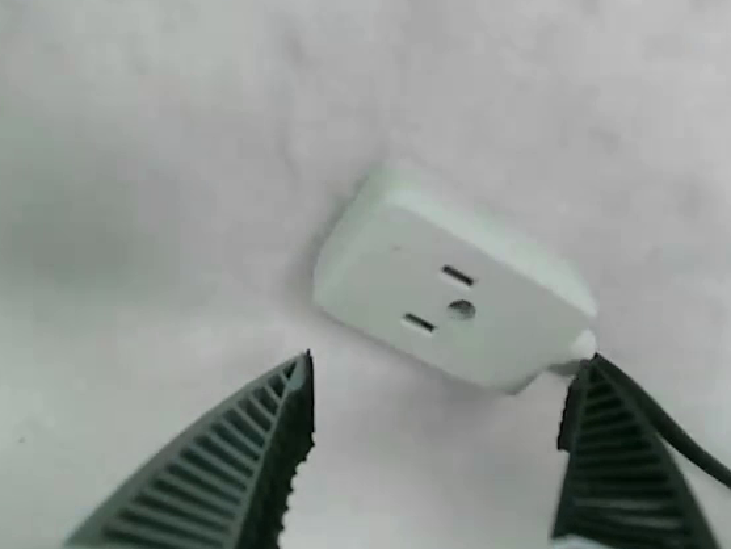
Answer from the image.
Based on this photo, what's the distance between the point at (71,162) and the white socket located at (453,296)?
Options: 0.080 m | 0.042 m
0.080 m
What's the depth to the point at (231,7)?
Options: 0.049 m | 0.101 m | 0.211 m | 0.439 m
0.101 m
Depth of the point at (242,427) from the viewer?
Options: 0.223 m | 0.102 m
0.102 m
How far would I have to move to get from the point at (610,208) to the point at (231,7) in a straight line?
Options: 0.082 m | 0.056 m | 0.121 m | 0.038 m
0.082 m
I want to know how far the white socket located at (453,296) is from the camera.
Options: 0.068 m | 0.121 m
0.121 m
